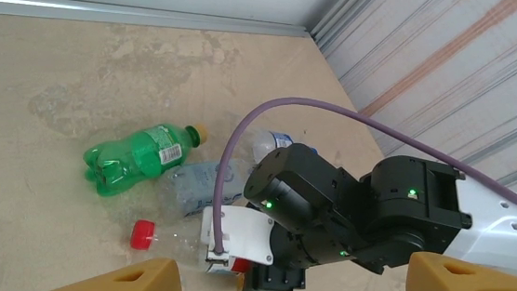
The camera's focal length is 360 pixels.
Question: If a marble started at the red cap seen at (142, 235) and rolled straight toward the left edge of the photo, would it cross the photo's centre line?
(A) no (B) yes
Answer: (A)

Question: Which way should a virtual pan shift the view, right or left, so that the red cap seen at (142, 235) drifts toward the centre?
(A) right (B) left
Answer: (B)

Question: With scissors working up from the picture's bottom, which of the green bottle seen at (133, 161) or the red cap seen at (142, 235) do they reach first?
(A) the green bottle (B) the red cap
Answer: (B)

